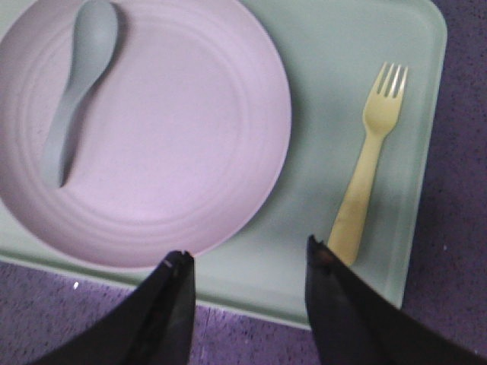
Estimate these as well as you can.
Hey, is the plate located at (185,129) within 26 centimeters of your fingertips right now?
yes
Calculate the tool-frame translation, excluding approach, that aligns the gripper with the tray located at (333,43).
right: 6.8 centimeters, up: 6.3 centimeters
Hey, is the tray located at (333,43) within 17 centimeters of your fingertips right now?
no
